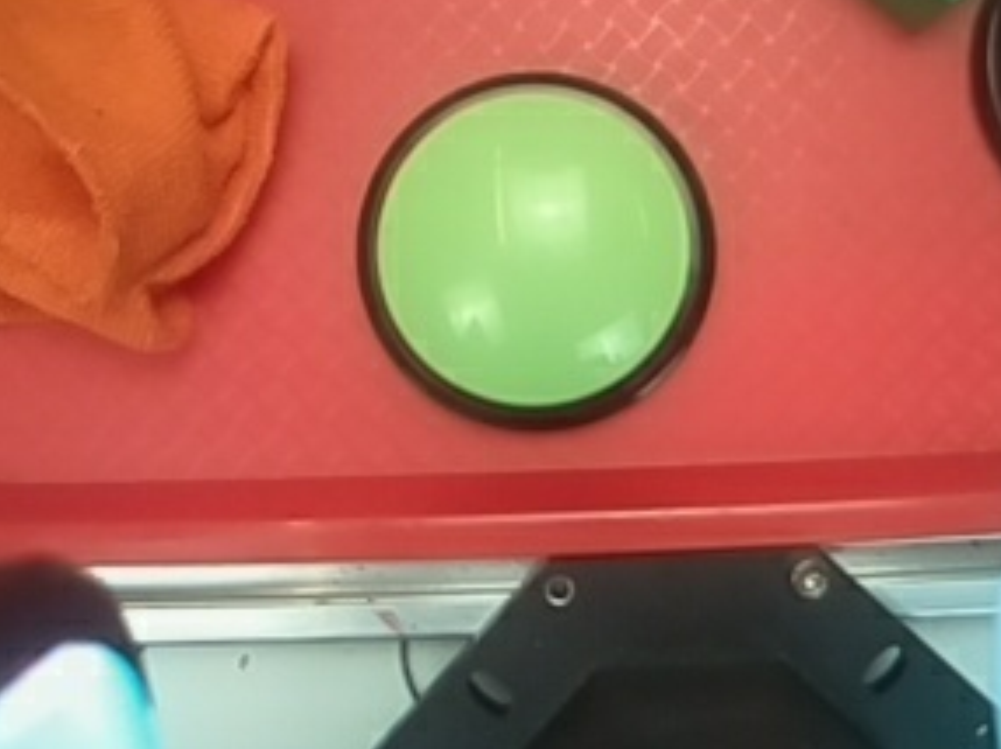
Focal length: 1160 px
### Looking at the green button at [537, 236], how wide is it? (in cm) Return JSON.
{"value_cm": 7.6}

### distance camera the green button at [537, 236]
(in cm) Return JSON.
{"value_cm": 25.3}

